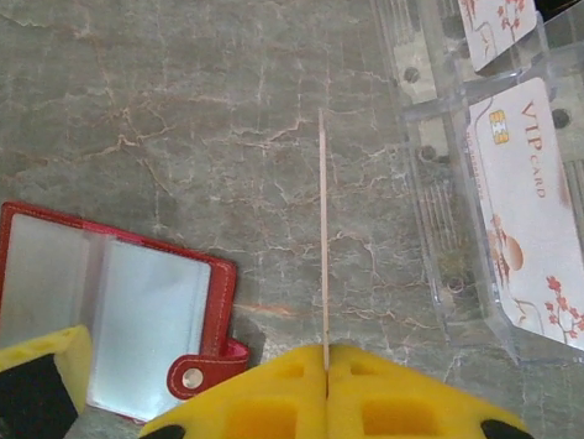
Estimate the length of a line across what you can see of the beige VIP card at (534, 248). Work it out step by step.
Physical size ≈ 8.4 cm
Edges: (503, 93), (553, 339)
Size in pixels = √((553 - 503)² + (339 - 93)²) = 251 px
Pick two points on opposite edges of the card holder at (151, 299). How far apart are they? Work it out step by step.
Physical size ≈ 10.5 cm
Edges: (91, 404), (139, 235)
Size in pixels = √((139 - 91)² + (404 - 235)²) = 176 px
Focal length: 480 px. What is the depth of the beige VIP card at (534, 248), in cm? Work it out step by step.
Depth = focal length × physical size / size in pixels = 480 × 8.4 / 251 = 16.1 cm
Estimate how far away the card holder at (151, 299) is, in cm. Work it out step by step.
Depth = focal length × physical size / size in pixels = 480 × 10.5 / 176 = 28.6 cm
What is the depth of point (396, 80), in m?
0.226
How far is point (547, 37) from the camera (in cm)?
14.9
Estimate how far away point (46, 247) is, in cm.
28.8
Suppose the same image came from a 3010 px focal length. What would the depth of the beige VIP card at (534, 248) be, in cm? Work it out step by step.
Depth = focal length × physical size / size in pixels = 3010 × 8.4 / 251 = 100.7 cm
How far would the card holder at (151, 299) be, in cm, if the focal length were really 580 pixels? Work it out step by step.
Depth = focal length × physical size / size in pixels = 580 × 10.5 / 176 = 34.6 cm
